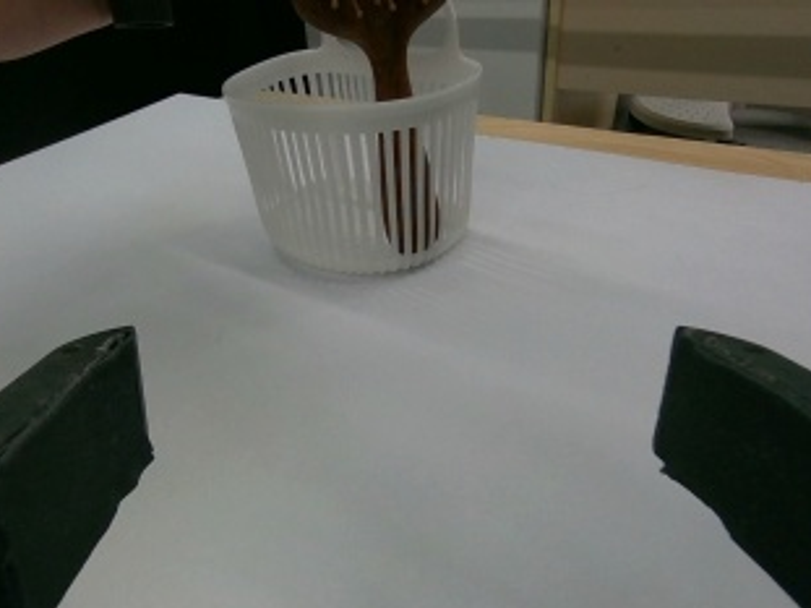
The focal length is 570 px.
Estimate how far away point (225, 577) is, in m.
0.182
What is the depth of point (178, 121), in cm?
58.8
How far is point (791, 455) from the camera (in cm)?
7.3
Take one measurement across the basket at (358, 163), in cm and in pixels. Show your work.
Physical size ≈ 12.1 cm
Edges: (254, 186), (474, 121)
Apparent size = √((474 - 254)² + (186 - 121)²) = 229 px
